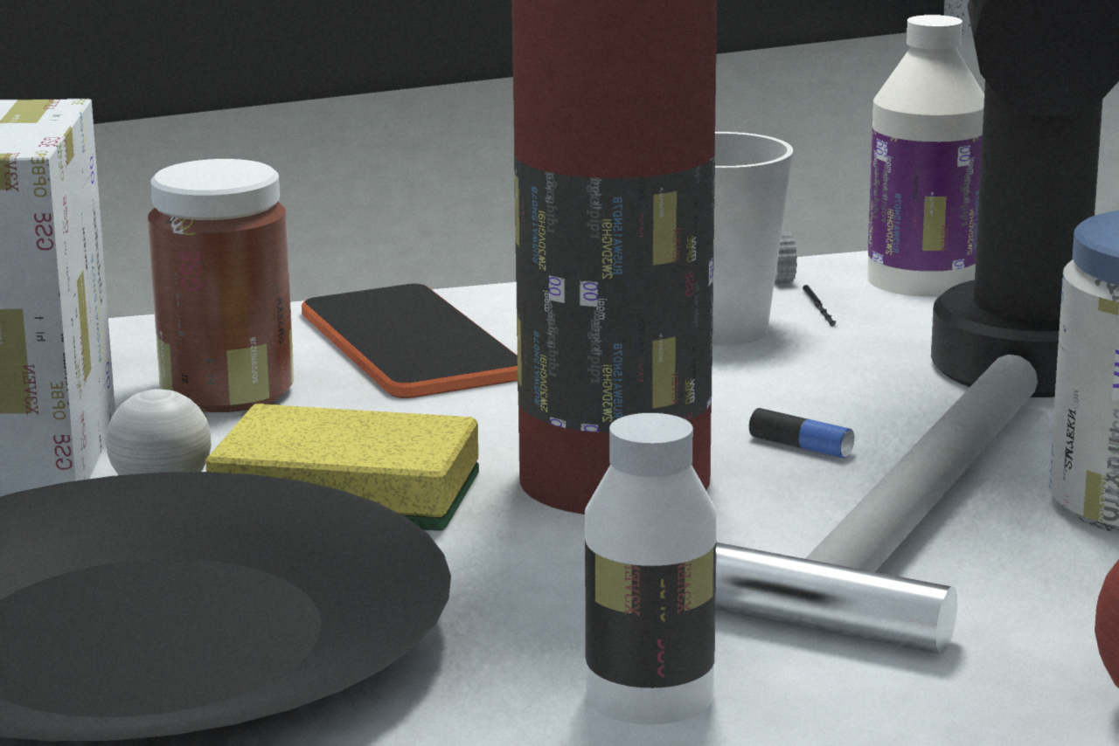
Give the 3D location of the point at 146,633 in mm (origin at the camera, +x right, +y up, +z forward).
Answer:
(-163, -103, 942)

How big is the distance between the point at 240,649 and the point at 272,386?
0.277 m

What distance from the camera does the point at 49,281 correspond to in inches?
40.81

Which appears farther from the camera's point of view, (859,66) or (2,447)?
(859,66)

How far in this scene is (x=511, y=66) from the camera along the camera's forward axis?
5.071m

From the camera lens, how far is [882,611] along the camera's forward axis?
0.923 m

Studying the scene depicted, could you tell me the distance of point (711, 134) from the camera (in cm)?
102.8

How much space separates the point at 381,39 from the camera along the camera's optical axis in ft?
16.160

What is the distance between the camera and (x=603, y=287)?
3.352ft

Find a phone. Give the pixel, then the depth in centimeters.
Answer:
(412,340), 126.0 centimeters

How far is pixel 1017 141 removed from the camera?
117.2cm

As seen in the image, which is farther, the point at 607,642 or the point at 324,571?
the point at 324,571

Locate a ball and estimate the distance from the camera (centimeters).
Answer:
(157, 434), 106.0 centimeters

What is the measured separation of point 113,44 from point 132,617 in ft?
12.695

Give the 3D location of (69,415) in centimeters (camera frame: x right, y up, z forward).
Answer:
(-21.7, -1.9, 105.8)

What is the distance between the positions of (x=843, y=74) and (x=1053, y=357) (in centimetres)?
395.7

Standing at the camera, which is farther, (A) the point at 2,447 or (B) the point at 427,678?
(A) the point at 2,447

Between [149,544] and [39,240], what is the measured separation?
140 mm

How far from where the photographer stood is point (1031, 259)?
3.896 feet
